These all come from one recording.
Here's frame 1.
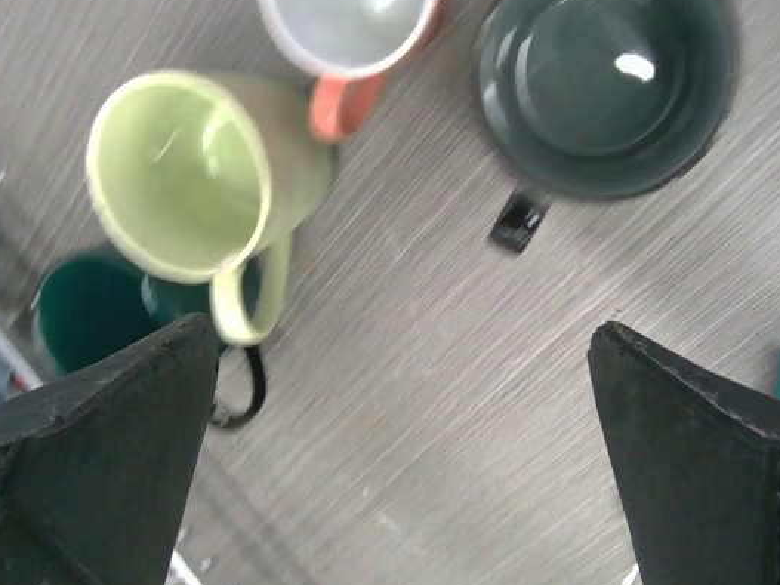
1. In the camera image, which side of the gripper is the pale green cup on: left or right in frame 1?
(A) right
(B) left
(B) left
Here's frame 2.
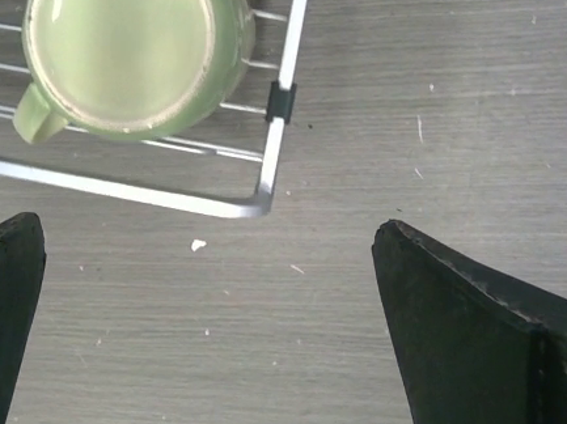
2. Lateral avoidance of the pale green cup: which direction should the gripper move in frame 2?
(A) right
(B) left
(A) right
